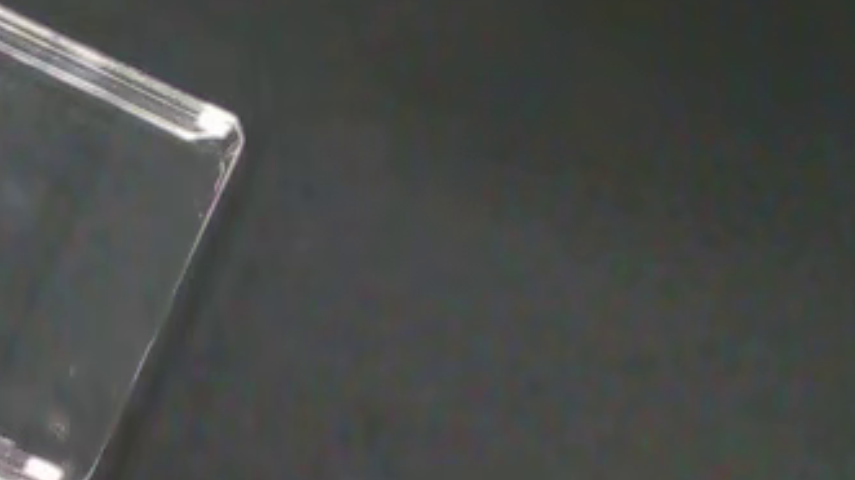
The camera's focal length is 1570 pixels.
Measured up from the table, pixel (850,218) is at 0.000 metres.
